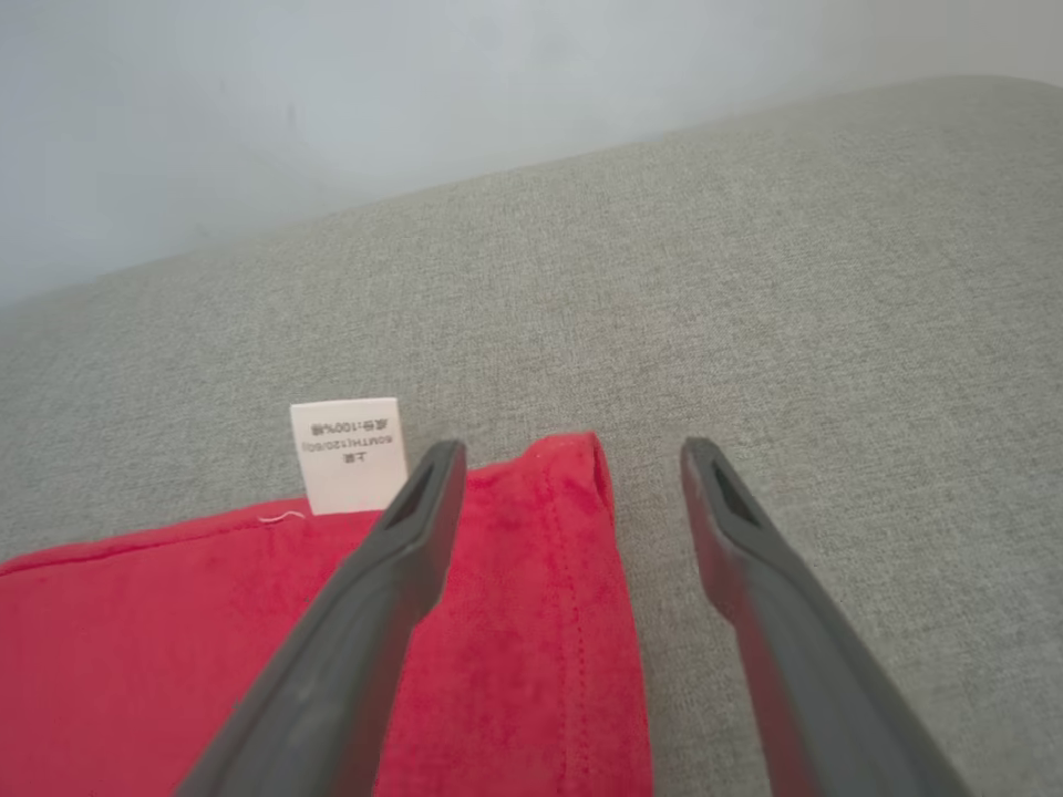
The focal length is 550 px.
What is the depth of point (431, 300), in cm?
19.3
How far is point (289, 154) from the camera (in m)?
0.368
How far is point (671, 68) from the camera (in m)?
0.362
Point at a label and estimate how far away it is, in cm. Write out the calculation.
Position in the image: (350, 453)
Opposite edges: (298, 461), (404, 450)
Size in the image = √((404 - 298)² + (461 - 450)²) = 107 px
Real size ≈ 2.4 cm
Depth = focal length × real size / size in the image = 550 × 2.4 / 107 = 12.3 cm
